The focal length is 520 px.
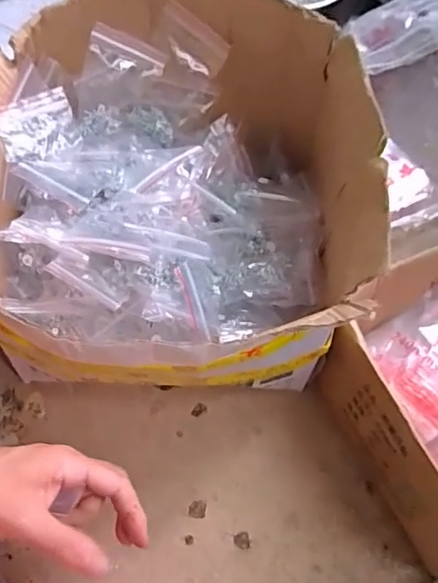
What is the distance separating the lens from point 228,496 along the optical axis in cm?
51.3

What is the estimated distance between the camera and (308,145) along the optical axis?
575mm

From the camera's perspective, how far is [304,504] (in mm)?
515

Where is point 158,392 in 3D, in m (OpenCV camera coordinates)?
(-0.068, 0.117, 0.566)

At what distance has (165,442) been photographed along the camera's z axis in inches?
21.30

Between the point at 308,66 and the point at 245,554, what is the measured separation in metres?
0.453

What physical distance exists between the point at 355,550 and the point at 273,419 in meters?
0.155

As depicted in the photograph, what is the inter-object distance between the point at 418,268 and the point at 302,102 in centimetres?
19.1

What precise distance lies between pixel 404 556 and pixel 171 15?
554 mm

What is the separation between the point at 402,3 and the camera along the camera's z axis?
2.406 ft

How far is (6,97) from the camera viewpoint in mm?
479

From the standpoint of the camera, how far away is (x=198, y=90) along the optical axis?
0.577 m

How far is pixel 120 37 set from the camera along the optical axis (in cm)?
50.6

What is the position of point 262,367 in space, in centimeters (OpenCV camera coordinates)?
(3.5, 6.9, 44.3)

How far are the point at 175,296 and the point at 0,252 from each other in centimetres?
17.6

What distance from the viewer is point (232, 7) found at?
52.5 cm

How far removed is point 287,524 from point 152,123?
42.9 cm

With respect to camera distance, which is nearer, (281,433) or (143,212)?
(143,212)

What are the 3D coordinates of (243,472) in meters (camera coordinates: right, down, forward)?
(0.025, 0.194, 0.527)

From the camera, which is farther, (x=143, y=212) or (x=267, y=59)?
(x=267, y=59)

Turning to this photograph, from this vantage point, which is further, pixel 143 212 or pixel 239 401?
pixel 239 401
